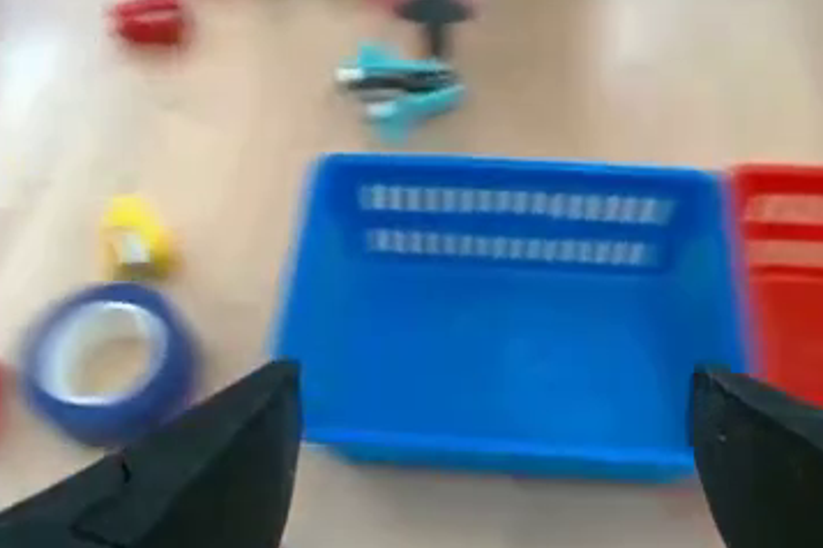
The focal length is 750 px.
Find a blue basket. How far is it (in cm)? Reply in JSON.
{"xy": [510, 307], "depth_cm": 31.2}
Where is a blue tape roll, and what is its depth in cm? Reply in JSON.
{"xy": [116, 309], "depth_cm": 29.3}
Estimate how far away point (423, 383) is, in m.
0.294
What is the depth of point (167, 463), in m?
0.072
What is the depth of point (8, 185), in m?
0.359
